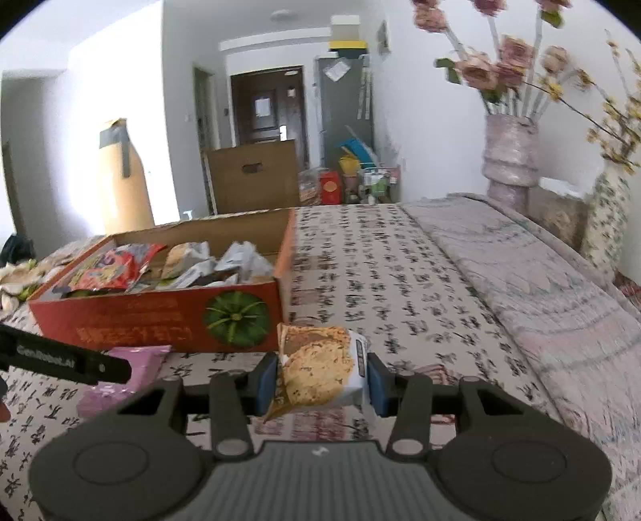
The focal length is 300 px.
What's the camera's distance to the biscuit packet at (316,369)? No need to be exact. approx. 13 centimetres
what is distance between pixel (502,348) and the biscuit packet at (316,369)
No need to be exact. approx. 20 centimetres
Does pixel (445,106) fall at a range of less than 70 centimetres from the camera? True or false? false
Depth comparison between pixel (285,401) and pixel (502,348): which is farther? pixel (502,348)
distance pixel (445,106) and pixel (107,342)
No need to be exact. approx. 136 centimetres
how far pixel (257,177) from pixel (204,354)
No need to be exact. approx. 109 centimetres
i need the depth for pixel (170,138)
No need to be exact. approx. 240 centimetres
